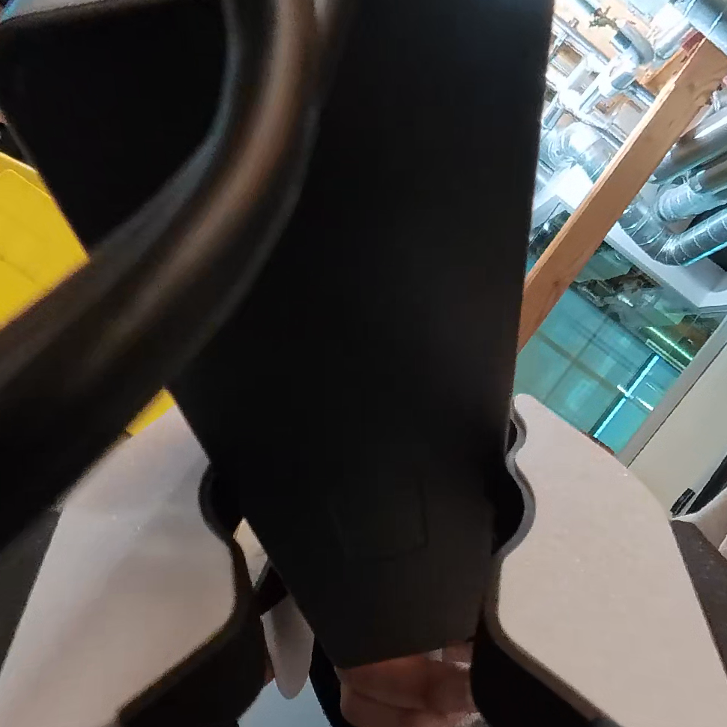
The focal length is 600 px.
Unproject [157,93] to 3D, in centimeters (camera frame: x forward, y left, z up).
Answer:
(5.8, 1.8, 2.4)

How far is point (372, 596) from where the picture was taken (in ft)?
0.412

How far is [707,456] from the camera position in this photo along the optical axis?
10.670 feet

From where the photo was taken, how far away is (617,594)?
0.073 metres

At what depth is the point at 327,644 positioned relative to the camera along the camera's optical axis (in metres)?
0.138

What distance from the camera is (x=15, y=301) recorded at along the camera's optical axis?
1.327ft

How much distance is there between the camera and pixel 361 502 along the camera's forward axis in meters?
0.106

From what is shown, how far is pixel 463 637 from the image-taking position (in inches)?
5.60

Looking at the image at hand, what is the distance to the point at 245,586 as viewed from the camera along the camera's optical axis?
0.076 m

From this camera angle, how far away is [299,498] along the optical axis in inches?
4.08

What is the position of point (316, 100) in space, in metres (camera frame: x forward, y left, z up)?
(0.055, 0.004, 0.022)

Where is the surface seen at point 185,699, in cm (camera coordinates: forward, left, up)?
(6.3, 2.0, -3.8)
